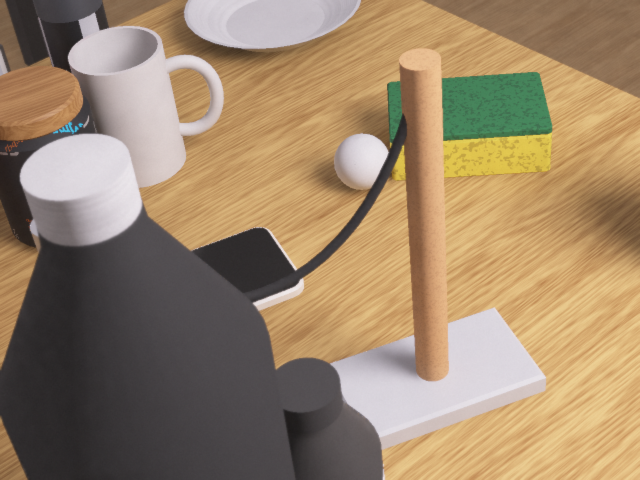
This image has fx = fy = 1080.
I want to know how far the sponge located at <487, 125> is from the camera.
(A) 165.4 centimeters
(B) 75.7 centimeters
(C) 34.6 centimeters
B
Give me the depth of the mug located at <140, 97>.
(A) 328.4 centimeters
(B) 158.0 centimeters
(C) 76.0 centimeters
(D) 682.7 centimeters
C
Estimate the camera's range to the spot at <241, 106>.
(A) 42.9 centimeters
(B) 87.6 centimeters
(C) 179.0 centimeters
B
what is distance of the spot at <72, 407> to the camera
(A) 19.8 centimeters
(B) 31.0 centimeters
(C) 76.4 centimeters
(D) 48.7 centimeters
B
